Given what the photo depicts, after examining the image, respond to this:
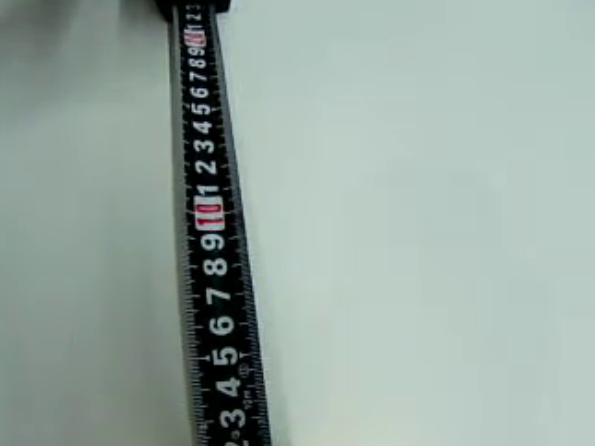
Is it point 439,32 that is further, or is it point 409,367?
point 439,32

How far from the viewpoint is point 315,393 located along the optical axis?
124 millimetres

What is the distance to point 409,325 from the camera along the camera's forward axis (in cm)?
13.6

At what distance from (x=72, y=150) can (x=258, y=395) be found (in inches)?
5.31

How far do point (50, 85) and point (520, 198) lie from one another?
0.795 ft

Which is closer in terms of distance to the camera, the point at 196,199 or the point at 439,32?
the point at 196,199

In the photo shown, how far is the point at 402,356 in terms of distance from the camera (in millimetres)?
131

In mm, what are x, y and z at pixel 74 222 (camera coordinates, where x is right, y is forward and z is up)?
(-91, 142, 3)

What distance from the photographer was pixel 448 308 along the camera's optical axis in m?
0.140

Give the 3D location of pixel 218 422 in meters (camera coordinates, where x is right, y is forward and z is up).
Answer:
(-0.022, 0.097, -0.056)

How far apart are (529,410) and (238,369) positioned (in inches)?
4.76

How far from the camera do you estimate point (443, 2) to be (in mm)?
219

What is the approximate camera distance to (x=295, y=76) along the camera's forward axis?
17.7cm

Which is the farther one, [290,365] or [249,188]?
[249,188]

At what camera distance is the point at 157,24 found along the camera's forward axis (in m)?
0.190

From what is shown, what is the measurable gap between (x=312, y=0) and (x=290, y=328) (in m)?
0.184

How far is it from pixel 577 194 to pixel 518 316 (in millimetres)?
85

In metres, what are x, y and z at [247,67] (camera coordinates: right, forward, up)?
(-0.022, 0.177, 0.076)

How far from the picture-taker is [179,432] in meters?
0.114

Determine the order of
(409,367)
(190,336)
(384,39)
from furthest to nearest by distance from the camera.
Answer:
(384,39) > (409,367) > (190,336)

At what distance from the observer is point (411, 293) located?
0.461 ft

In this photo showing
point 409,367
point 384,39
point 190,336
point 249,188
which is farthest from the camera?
point 384,39

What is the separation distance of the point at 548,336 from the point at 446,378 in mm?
56
